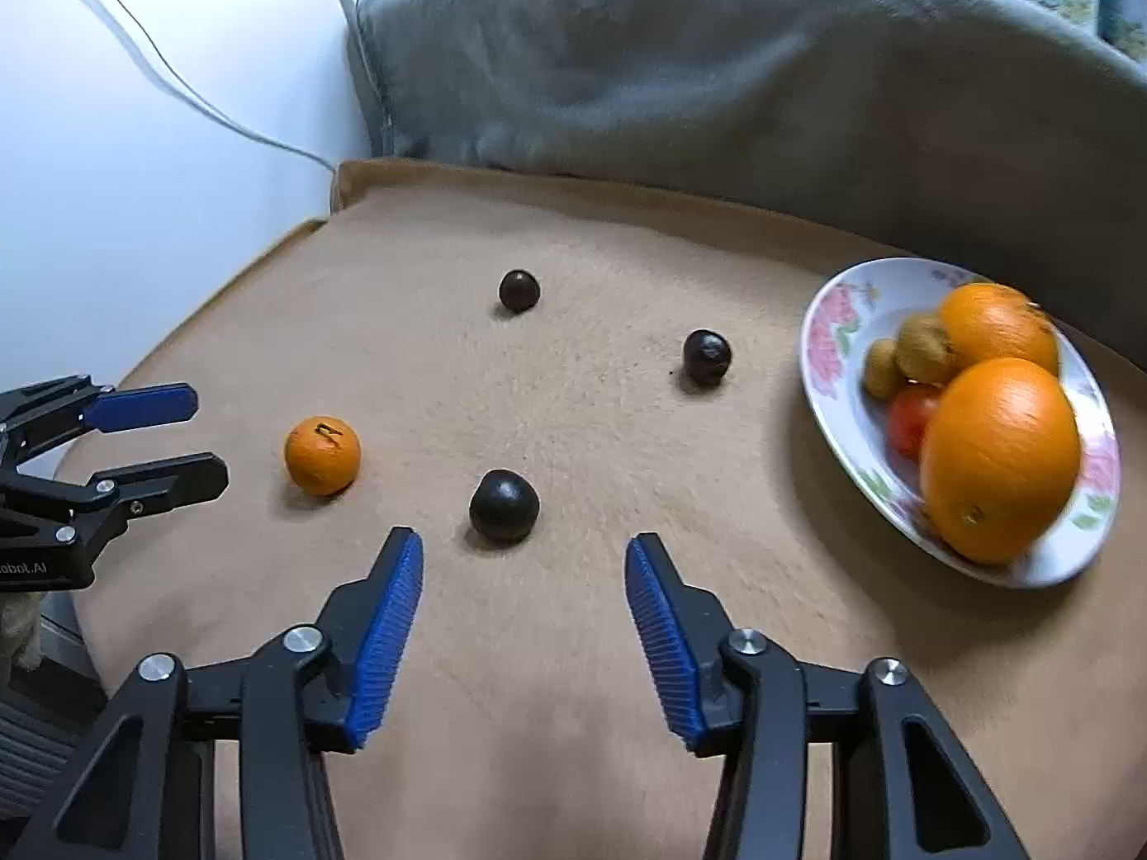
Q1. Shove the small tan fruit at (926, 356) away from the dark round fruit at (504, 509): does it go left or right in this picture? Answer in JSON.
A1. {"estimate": "right"}

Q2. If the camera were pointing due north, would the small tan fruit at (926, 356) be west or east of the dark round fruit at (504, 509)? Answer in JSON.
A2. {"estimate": "east"}

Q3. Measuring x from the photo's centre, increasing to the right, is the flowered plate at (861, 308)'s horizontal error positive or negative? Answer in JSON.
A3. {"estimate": "positive"}

